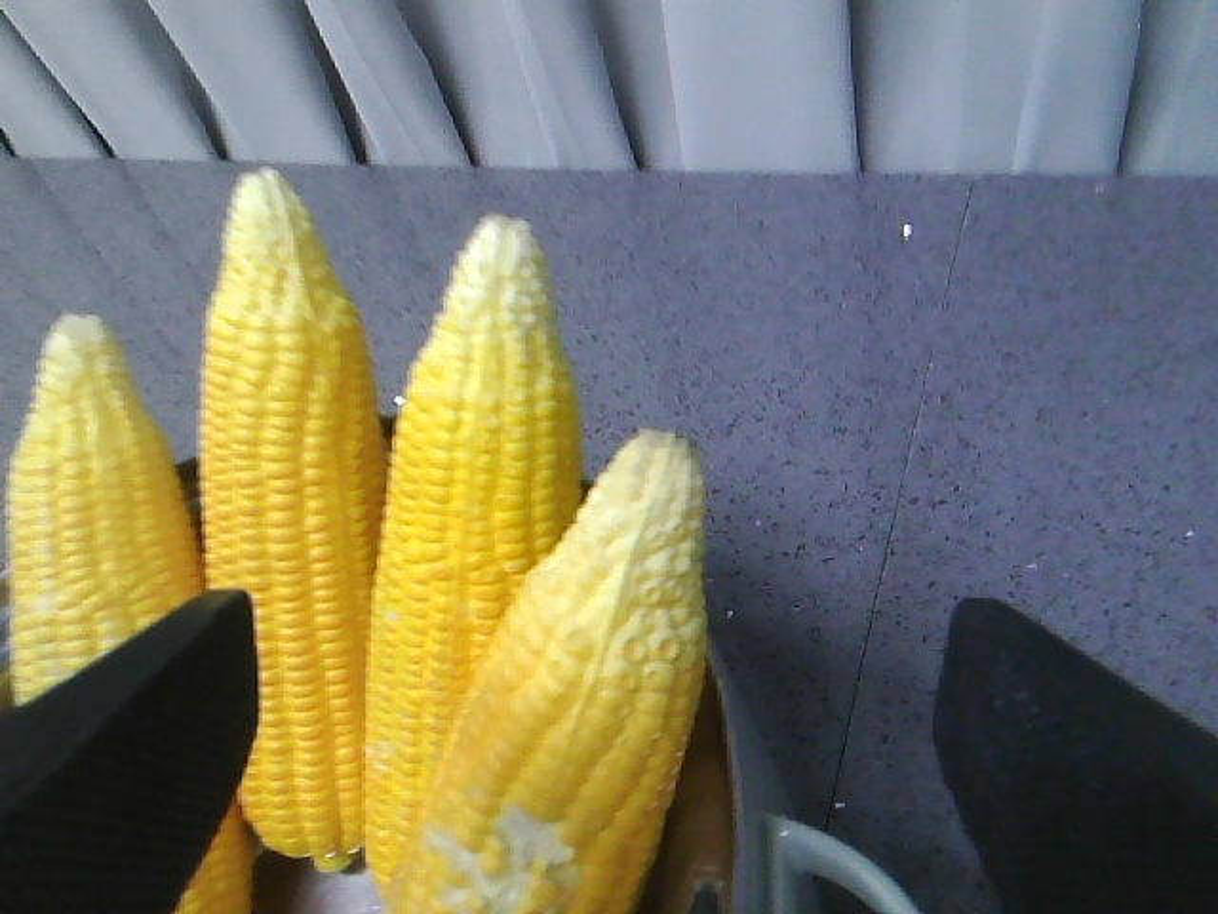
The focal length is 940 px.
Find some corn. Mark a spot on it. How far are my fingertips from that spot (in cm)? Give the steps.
Where the fingertips would meet: pixel (610, 666), depth ~ 12.0 cm
Corn: pixel (556, 775), depth ~ 17.3 cm
Ahead = object depth - fingertip depth = 17.3 - 12.0 = 5.3 cm
Right of the fingertips ~ -1.0 cm
Down from the fingertips ~ 3.3 cm
Total distance = sqrt(ahead**2 + right**2 + down**2) = sqrt(5.3**2 + (-1.0)**2 + 3.3**2) = 6.3 cm
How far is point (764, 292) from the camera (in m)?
0.478
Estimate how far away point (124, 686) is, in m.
0.090
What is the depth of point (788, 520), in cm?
38.7
